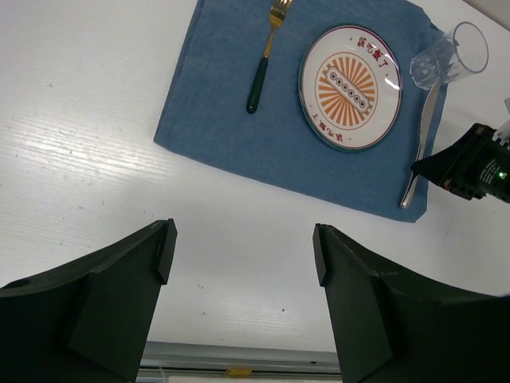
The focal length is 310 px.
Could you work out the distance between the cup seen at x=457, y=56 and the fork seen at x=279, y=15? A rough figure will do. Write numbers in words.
thirty centimetres
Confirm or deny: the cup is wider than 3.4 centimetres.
yep
